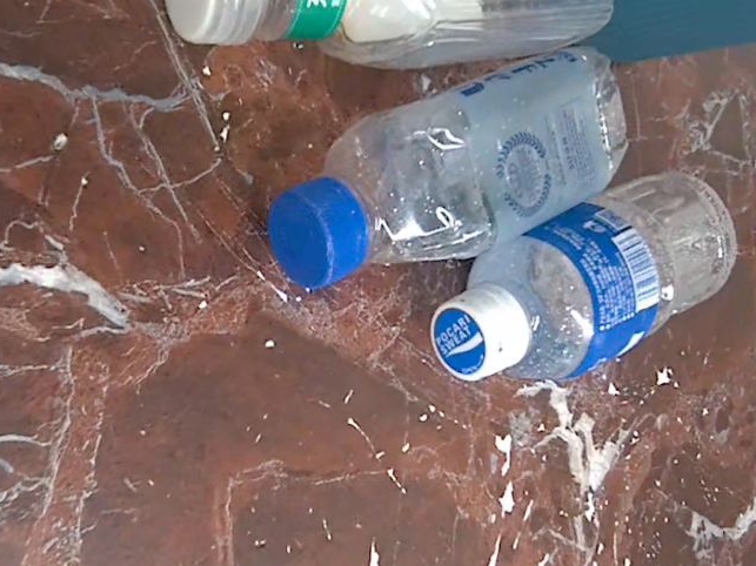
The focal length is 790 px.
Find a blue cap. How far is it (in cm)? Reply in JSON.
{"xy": [321, 224], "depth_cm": 24.6}
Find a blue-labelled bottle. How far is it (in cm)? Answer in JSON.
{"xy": [462, 166], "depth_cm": 26.5}
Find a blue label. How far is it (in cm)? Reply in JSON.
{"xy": [595, 240], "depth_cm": 30.8}
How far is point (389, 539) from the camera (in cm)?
32.1
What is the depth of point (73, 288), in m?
0.24
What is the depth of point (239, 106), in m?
0.28
